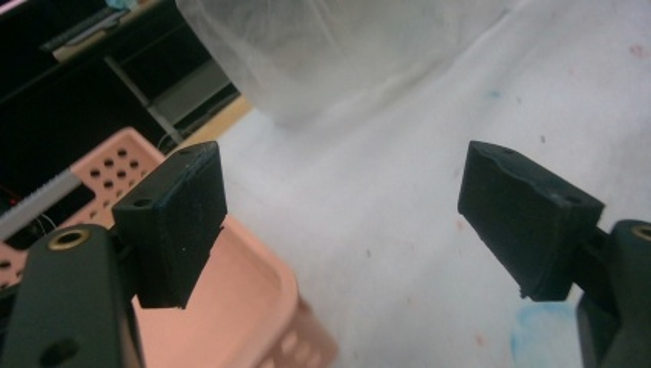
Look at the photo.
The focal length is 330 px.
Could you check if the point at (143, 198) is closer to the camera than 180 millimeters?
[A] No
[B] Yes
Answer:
B
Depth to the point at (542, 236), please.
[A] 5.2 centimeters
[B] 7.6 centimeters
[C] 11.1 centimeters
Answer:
B
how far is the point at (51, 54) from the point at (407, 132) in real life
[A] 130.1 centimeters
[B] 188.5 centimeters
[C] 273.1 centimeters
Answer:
A
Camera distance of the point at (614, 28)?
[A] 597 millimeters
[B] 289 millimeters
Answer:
B
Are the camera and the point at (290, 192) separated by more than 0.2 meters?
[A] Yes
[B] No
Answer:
A
